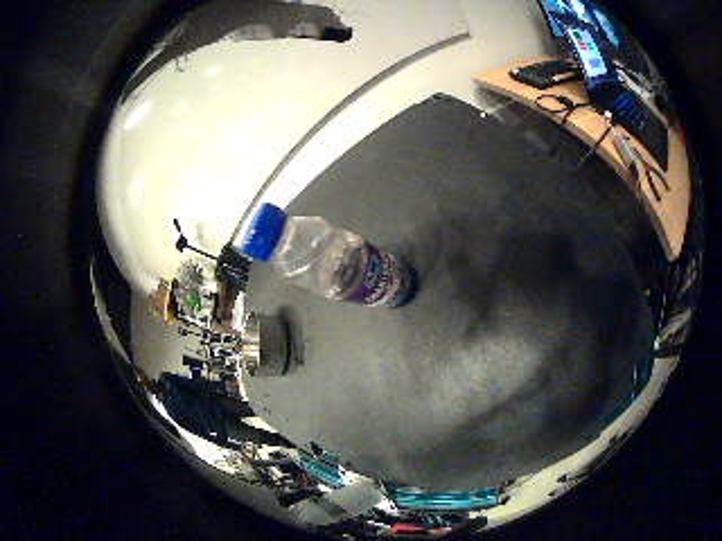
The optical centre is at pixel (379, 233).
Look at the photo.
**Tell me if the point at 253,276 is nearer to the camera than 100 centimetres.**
Yes

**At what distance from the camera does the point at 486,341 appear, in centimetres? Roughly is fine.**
15

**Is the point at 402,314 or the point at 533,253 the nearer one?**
point at 533,253

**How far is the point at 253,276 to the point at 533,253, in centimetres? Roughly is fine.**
97

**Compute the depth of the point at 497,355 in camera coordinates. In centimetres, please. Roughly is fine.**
14

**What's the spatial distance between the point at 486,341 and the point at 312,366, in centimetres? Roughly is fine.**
31

